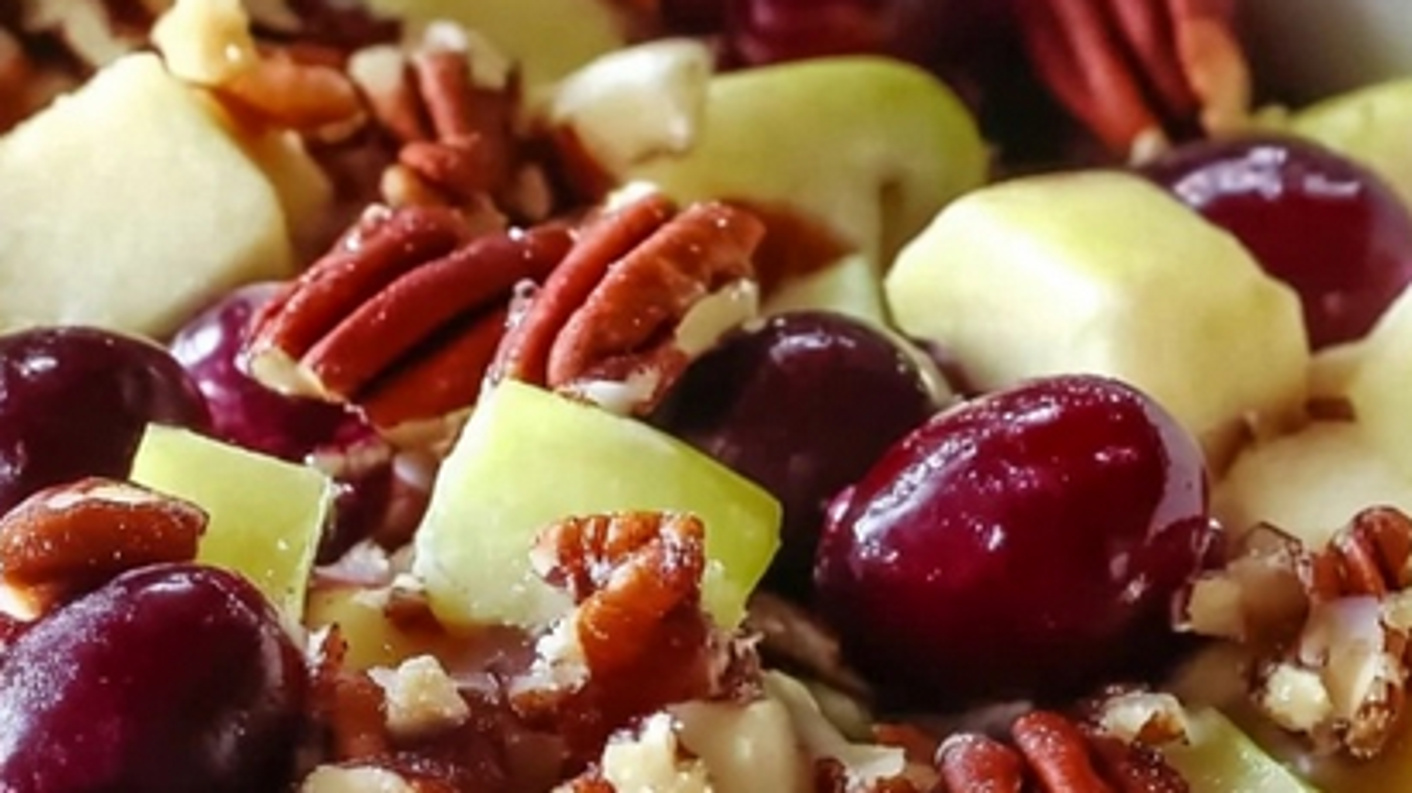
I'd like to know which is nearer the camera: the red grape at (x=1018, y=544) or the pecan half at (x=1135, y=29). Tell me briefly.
That's the red grape.

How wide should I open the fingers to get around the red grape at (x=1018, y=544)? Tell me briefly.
Something like 0.02 m.

